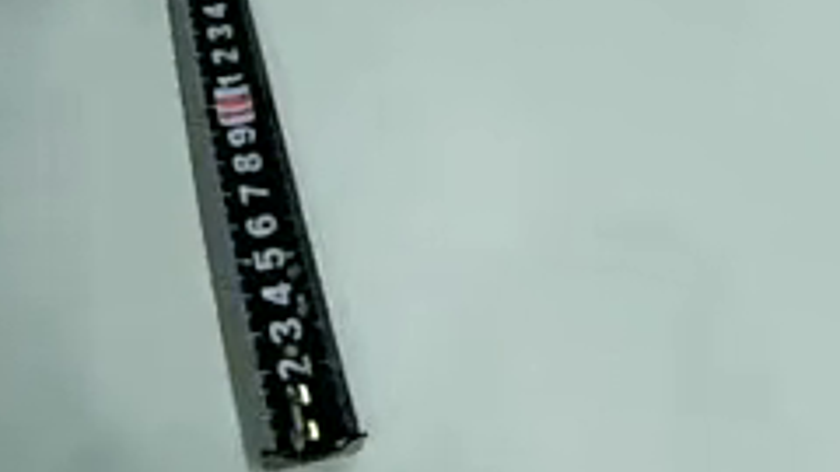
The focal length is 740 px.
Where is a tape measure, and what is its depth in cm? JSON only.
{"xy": [302, 421], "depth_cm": 16.5}
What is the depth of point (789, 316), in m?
0.19
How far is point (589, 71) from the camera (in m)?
0.24
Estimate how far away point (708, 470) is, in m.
0.17
